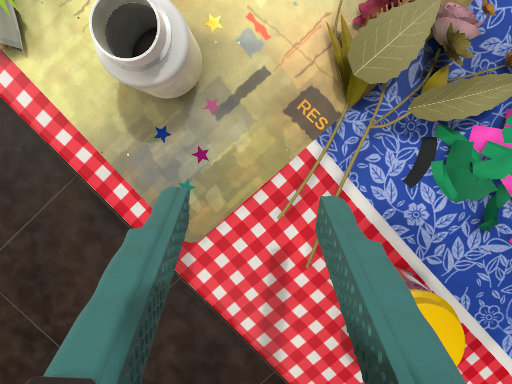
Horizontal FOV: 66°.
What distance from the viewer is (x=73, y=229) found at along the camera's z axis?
106.7cm

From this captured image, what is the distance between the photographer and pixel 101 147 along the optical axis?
28.6 cm

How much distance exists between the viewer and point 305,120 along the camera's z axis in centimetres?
28.7

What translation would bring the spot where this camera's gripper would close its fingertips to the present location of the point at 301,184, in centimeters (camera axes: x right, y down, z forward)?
(3.4, -1.3, 12.2)

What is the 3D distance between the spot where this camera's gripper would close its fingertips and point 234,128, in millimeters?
131

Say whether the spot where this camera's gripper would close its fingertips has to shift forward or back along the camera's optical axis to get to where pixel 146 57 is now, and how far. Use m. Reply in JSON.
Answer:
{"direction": "forward", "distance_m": 0.020}

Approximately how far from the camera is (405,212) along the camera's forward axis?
0.301 meters

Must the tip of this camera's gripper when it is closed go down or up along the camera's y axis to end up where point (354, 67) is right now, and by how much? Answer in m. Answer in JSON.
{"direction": "up", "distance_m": 0.086}

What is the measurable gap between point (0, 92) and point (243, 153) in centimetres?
17.7

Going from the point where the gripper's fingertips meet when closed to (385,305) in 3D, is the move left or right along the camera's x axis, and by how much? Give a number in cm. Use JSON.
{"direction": "right", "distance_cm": 3.4}

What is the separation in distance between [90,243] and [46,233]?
0.391 ft

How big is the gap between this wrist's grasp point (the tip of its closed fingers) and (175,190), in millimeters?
34

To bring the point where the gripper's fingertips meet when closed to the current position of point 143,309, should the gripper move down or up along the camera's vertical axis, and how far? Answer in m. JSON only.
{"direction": "down", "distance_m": 0.020}

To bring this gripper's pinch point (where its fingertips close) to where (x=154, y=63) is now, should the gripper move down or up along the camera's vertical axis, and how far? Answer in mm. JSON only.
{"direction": "up", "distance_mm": 72}

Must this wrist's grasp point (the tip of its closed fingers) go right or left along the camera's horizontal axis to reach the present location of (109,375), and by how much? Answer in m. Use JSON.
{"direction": "left", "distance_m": 0.027}

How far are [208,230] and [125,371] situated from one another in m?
0.218

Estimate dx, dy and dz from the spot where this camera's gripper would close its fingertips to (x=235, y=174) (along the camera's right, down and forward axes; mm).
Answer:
(-14, -20, 124)

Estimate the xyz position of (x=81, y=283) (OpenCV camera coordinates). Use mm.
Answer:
(-481, 252, 1090)

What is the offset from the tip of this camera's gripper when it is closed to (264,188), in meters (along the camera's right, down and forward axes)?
(0.007, -0.010, 0.127)

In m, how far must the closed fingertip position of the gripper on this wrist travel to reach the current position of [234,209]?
0.129
